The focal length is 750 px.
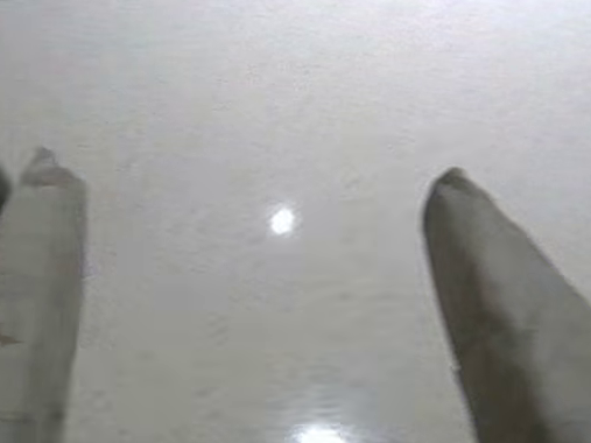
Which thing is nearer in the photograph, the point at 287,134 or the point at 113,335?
the point at 113,335

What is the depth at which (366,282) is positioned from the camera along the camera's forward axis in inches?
18.46

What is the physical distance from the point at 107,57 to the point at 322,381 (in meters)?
0.312

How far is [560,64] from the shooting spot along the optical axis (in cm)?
58.9

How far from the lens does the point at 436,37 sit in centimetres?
60.7

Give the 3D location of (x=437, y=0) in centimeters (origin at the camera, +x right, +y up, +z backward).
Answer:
(11.1, 17.8, -63.4)

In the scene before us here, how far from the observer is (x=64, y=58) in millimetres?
575

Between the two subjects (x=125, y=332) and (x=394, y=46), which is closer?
(x=125, y=332)

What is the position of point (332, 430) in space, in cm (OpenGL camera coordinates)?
(1.9, -11.4, -40.9)

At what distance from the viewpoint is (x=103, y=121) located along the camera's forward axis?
0.536 m

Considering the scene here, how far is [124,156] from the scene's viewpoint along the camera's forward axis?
0.518m

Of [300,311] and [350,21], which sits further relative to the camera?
[350,21]

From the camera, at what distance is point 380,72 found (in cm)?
58.3

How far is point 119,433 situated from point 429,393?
17.3 cm

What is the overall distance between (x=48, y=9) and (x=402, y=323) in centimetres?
39.2

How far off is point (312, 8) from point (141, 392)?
357 millimetres

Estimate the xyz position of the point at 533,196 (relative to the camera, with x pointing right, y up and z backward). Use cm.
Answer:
(15.1, 1.6, -51.3)

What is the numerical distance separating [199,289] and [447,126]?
0.711 ft

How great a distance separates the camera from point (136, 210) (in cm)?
49.0

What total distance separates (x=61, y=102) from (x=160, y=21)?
0.116 metres

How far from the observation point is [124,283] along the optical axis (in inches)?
17.96
